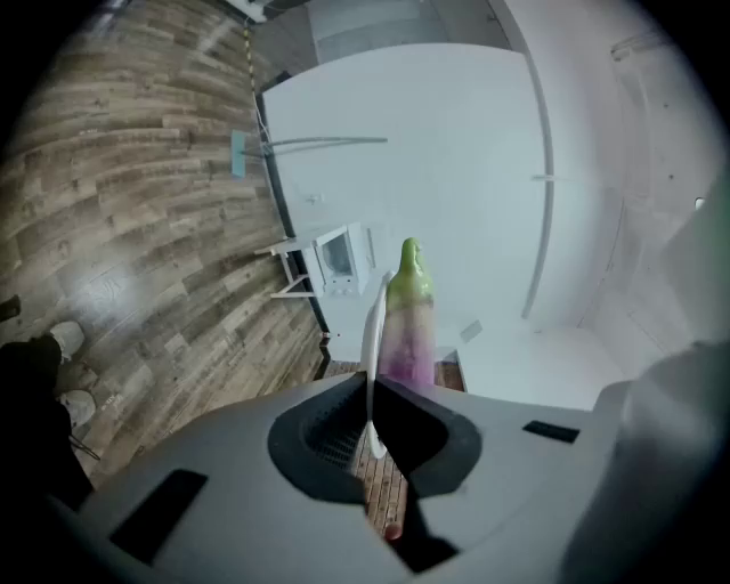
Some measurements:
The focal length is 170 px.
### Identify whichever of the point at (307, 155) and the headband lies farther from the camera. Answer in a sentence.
I can't spot any headband.

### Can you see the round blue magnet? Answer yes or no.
no

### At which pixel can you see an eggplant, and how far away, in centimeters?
(410, 324), 10.6 cm

